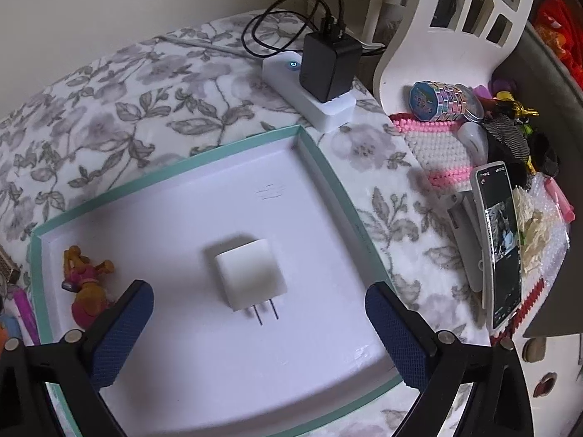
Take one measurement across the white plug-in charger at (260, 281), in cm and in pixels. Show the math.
Actual size ≈ 4.2 cm
Endpoints: (225, 295), (281, 273)
Size in pixels = √((281 - 225)² + (295 - 273)²) = 60 px
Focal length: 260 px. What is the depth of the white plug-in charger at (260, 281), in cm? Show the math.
Depth = focal length × actual size / size in pixels = 260 × 4.2 / 60 = 18.2 cm
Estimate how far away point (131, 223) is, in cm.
21.8
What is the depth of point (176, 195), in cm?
22.8
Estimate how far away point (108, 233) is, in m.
0.214
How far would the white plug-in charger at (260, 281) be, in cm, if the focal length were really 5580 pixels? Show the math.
Depth = focal length × actual size / size in pixels = 5580 × 4.2 / 60 = 390.6 cm
